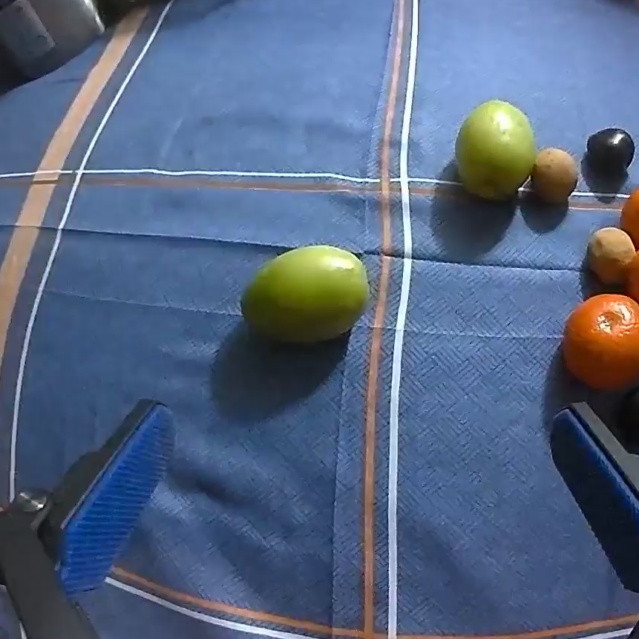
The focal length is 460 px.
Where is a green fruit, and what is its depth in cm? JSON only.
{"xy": [307, 295], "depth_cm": 17.0}
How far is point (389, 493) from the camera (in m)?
0.166
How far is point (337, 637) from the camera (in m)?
0.140
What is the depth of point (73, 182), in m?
0.242
